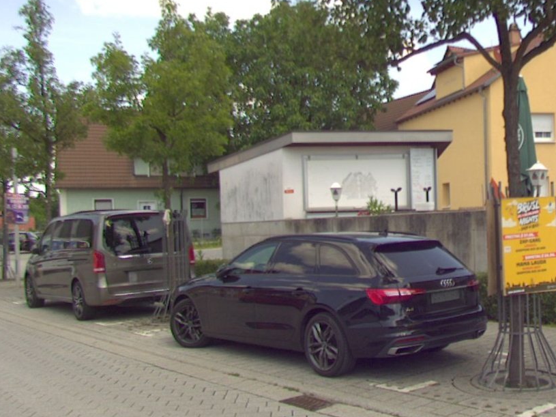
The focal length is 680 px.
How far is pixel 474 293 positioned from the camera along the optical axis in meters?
6.84

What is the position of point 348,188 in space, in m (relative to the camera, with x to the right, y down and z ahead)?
(1.67, -0.45, 15.74)

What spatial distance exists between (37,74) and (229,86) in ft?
22.6

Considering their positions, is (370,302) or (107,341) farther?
(107,341)

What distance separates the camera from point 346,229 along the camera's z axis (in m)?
13.8

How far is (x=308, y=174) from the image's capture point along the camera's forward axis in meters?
15.8

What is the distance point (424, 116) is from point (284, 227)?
71.2 ft

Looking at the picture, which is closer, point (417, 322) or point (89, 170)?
point (417, 322)

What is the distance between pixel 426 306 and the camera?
257 inches

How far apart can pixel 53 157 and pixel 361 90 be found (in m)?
28.3

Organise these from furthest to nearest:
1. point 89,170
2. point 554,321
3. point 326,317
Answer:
point 89,170
point 554,321
point 326,317

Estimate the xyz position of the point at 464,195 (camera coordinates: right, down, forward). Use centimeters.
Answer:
(869, -59, 3089)

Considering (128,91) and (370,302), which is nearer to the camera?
(370,302)

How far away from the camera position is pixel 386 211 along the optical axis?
1373cm

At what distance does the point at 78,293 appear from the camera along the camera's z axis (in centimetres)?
1283

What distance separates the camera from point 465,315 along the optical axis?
260 inches

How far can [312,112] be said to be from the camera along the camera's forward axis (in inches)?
1546

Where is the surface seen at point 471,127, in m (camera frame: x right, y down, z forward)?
(8.86, -3.59, 30.24)

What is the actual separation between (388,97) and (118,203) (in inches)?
763

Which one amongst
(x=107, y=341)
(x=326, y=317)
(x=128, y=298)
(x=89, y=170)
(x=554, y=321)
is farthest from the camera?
(x=89, y=170)

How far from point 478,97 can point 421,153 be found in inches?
608

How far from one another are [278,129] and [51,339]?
2951 centimetres

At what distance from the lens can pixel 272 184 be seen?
16.2 meters
